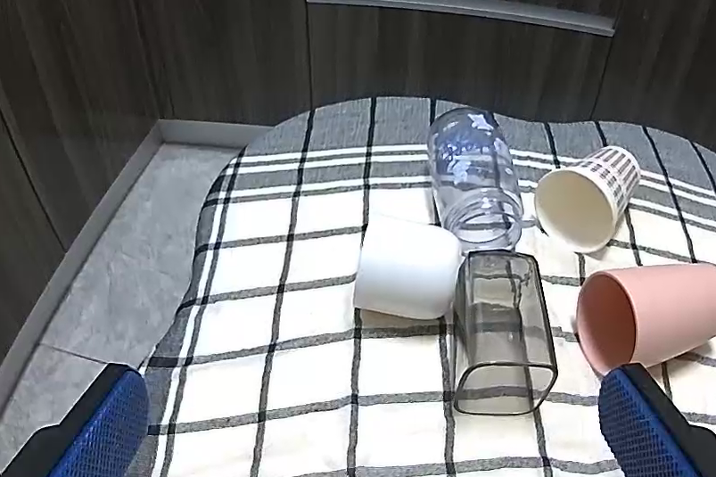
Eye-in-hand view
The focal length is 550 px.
After releasing the patterned paper cup at (586, 196), which way in the camera image should the wrist move to get to the white cup at (407, 267), left or right?
[A] right
[B] left
[B] left

Suppose the camera were aimed squarely at the pink cup at (657, 312). Which way, left or right, should it pan to center the white cup at (407, 267)?
[A] left
[B] right
[A] left

For the quickest grab of the smoky square tumbler, should the gripper parked at the right or left edge of the picture be used?
[A] right
[B] left
[A] right

To keep a tool well away from the pink cup at (657, 312), on which side of the smoky square tumbler should it wait, right or left in the image?
[A] left
[B] right
[A] left

